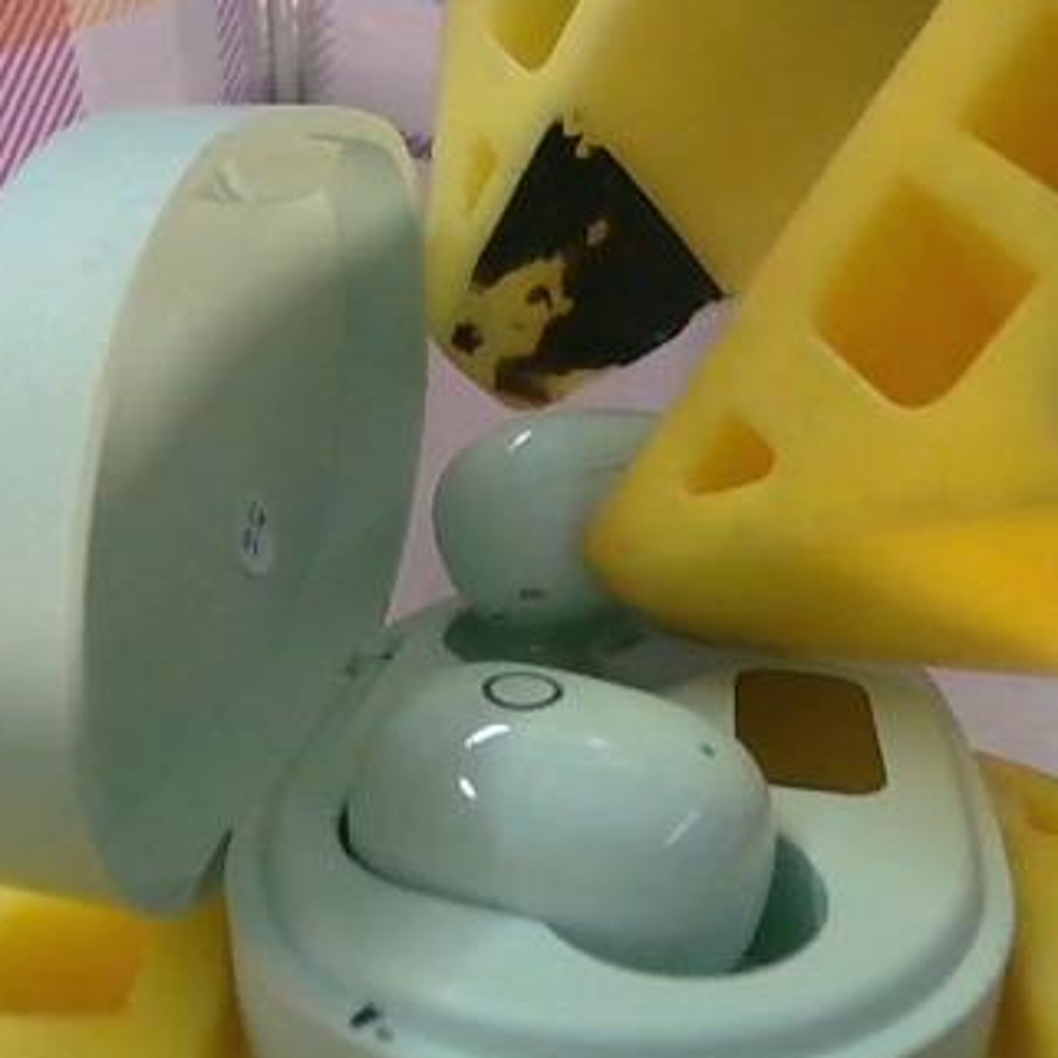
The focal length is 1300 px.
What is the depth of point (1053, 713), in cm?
39.0
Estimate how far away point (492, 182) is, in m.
0.10
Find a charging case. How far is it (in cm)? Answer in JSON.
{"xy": [163, 416], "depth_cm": 5.7}
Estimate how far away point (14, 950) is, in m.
0.06
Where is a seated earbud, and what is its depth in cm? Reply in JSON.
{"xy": [565, 802], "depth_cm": 5.8}
